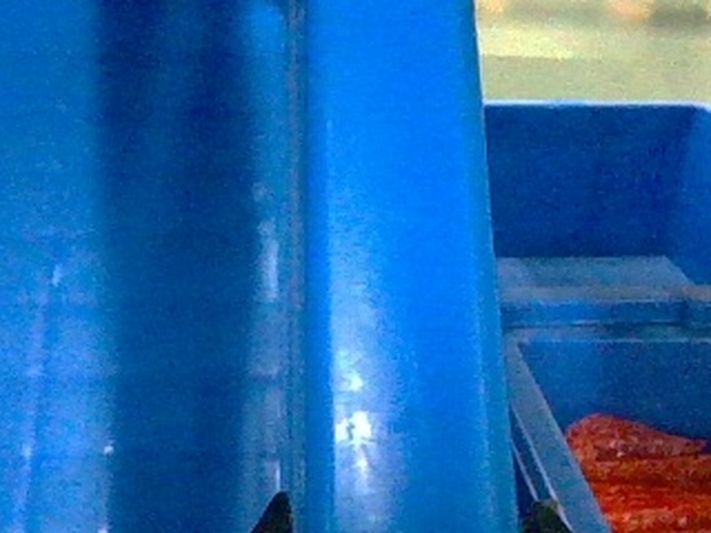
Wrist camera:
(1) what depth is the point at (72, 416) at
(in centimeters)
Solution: 23
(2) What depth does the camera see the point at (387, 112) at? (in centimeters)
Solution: 9
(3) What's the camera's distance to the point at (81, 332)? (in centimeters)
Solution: 24
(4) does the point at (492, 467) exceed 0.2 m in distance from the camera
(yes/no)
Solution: No
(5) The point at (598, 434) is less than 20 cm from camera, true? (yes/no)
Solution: No
